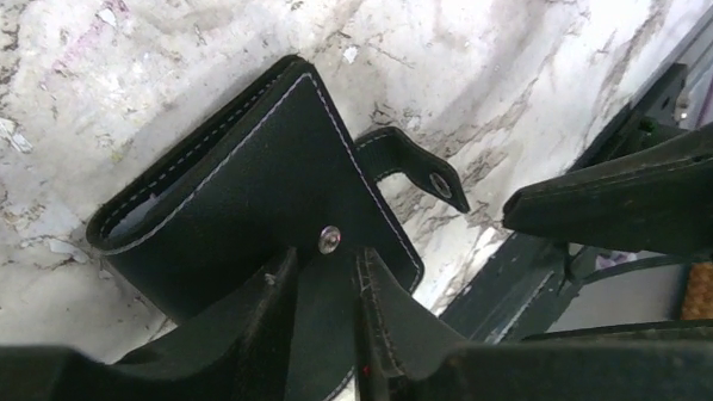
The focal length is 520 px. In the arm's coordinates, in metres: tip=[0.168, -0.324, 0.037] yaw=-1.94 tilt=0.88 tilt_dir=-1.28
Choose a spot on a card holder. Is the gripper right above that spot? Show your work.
Card holder: pixel (260, 189)
Going straight down, the gripper lands at: (305, 247)
Offset right in the picture ≈ -0.014 m
Offset up in the picture ≈ 0.022 m
Picture right, in the arm's axes = (cos(yaw), sin(yaw)) = (cos(-1.94), sin(-1.94)) = (-0.361, -0.933)
Picture up, in the arm's axes = (-sin(yaw), cos(yaw)) = (0.933, -0.361)
Move = offset right × picture right + offset up × picture up = -0.014 × (-0.361, -0.933) + 0.022 × (0.933, -0.361) = (0.026, 0.005) m
Target = tip + move = (0.168, -0.324) + (0.026, 0.005) = (0.194, -0.319) m
Length of the move = √(0.026² + 0.005²) = 0.026 m
Lined up (within 0.02 m)? 0.026 ≥ 0.02, so no
